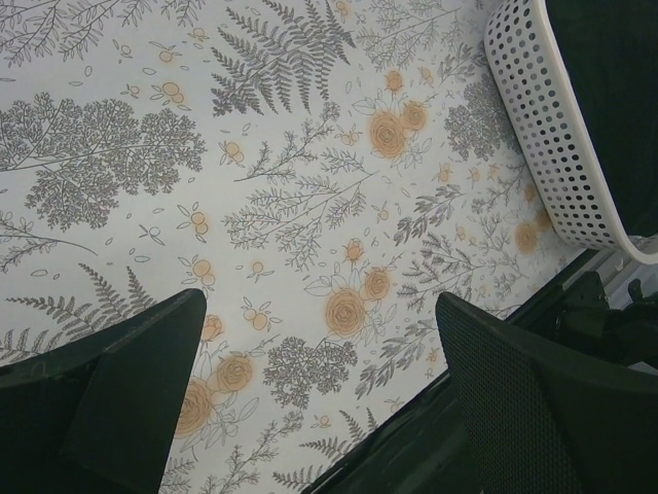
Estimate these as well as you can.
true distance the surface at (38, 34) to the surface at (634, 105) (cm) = 57
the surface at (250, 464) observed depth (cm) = 30
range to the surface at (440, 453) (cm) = 39
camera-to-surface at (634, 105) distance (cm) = 45
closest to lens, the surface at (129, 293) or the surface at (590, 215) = surface at (129, 293)
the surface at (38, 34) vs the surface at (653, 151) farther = surface at (653, 151)
